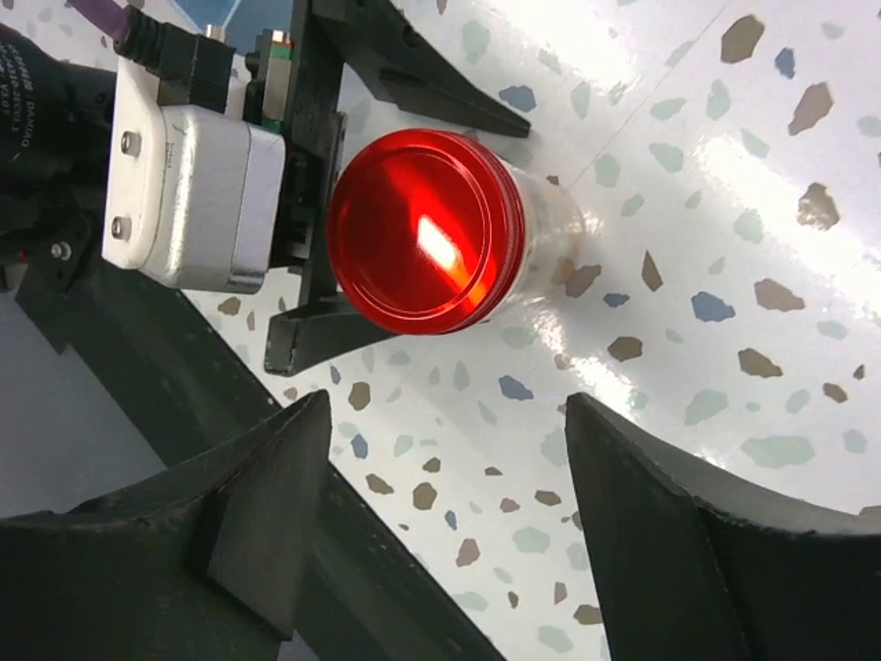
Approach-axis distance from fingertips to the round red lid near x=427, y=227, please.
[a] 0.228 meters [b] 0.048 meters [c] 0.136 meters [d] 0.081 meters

b

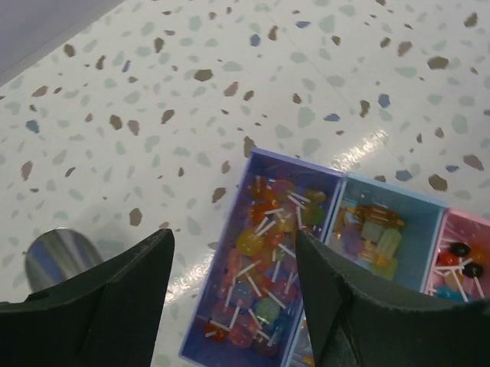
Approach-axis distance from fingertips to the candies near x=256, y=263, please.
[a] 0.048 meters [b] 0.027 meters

a

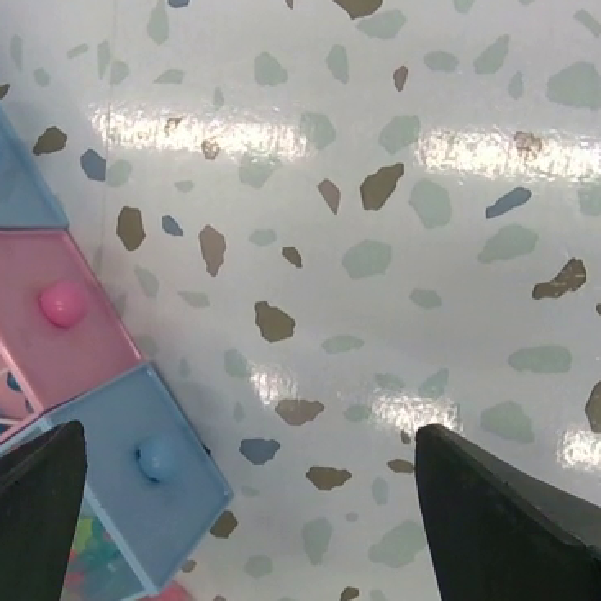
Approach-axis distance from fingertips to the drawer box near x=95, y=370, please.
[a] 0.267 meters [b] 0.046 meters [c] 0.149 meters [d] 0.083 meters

d

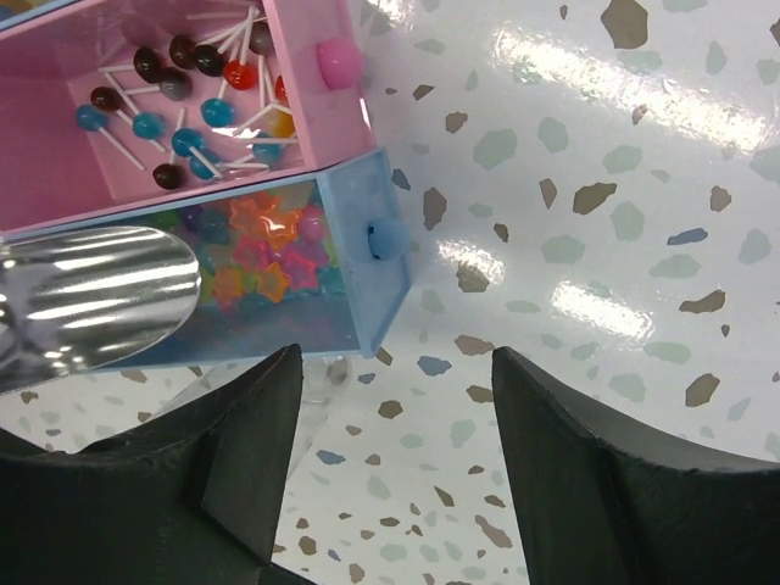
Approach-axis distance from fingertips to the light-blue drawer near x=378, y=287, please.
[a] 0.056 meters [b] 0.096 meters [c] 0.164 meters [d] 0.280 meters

a

